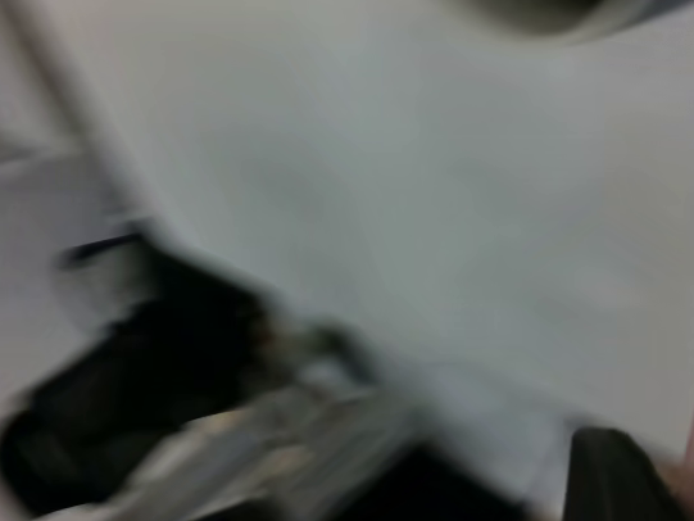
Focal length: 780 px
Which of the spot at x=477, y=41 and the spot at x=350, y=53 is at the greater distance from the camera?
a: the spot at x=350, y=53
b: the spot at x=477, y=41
a
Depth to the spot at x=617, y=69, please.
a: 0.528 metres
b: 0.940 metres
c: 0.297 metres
c
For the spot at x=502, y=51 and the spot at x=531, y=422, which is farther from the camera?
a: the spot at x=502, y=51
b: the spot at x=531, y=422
b
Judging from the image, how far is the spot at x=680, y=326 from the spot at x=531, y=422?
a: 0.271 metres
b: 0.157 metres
b
